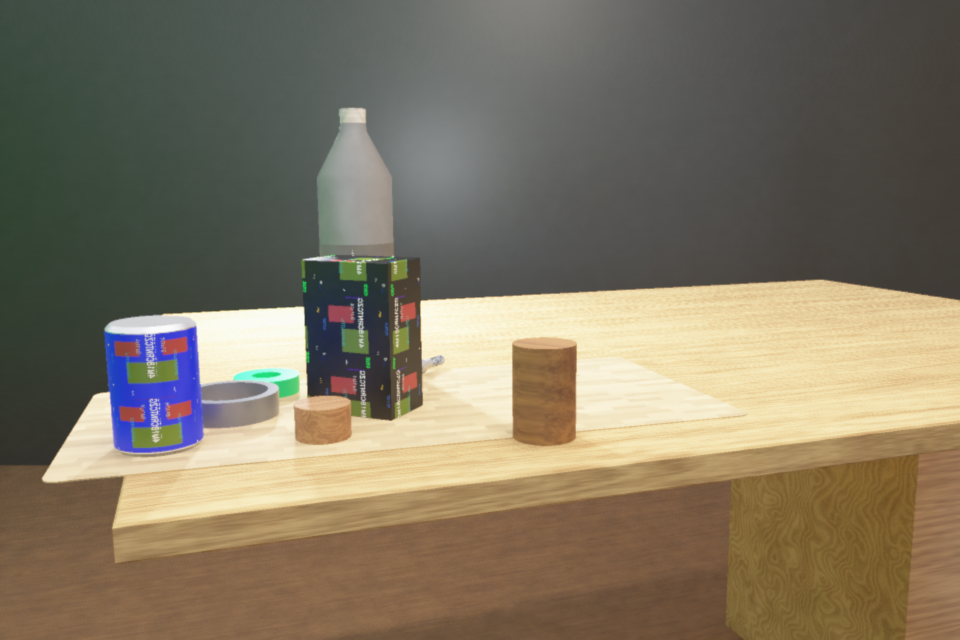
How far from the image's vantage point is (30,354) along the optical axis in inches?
127.56

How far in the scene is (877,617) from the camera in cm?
159.2

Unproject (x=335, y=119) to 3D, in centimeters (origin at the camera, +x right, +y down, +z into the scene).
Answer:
(-52.3, -72.6, 308.1)

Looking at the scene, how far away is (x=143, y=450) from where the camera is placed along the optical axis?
70.7 cm

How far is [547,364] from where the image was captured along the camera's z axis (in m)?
0.723

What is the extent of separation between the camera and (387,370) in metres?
0.807

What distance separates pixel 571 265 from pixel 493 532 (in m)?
1.045

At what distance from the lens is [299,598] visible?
7.303 ft

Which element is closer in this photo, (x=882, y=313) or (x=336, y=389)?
(x=336, y=389)

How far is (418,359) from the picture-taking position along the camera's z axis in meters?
0.855

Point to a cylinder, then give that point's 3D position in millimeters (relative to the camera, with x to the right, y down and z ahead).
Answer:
(322, 420), at (-137, 87, 739)

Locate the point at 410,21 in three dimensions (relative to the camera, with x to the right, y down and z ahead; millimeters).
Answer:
(-247, -1060, 3023)

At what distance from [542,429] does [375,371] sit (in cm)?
17.9

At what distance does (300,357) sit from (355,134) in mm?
313

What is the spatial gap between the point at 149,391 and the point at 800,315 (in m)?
1.102

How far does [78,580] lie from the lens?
7.673ft

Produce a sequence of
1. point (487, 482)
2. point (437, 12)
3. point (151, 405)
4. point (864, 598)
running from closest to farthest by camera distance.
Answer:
1. point (487, 482)
2. point (151, 405)
3. point (864, 598)
4. point (437, 12)

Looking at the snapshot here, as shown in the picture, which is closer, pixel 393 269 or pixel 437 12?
pixel 393 269
